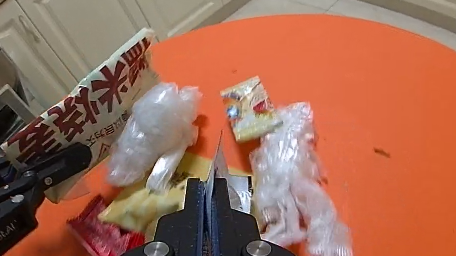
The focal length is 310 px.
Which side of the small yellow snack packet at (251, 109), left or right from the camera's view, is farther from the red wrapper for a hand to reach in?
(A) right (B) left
(A) right

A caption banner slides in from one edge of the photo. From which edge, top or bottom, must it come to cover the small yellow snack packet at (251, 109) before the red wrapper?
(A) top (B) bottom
(A) top

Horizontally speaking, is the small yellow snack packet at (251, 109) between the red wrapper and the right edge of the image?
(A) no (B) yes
(B) yes

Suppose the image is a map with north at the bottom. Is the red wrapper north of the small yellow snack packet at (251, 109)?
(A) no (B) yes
(B) yes

